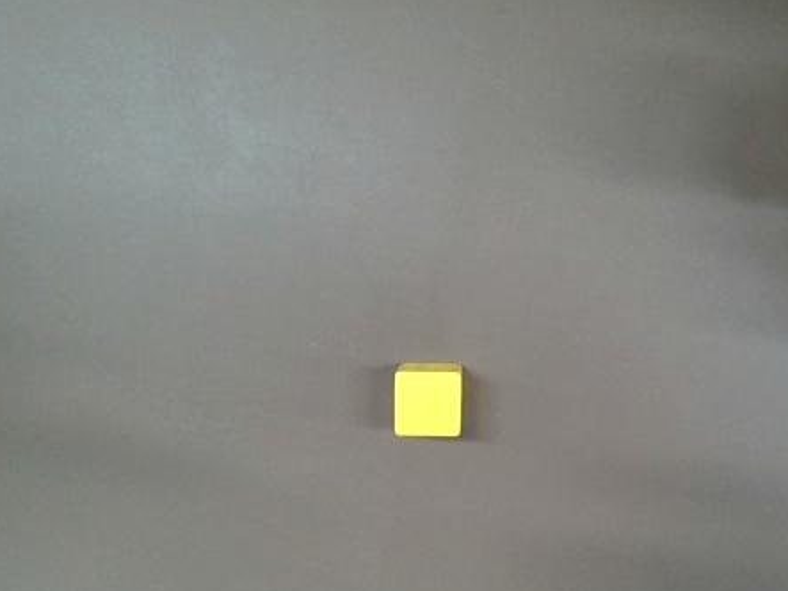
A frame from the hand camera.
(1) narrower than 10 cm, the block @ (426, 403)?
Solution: yep
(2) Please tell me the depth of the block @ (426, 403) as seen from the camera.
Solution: about 51.4 cm
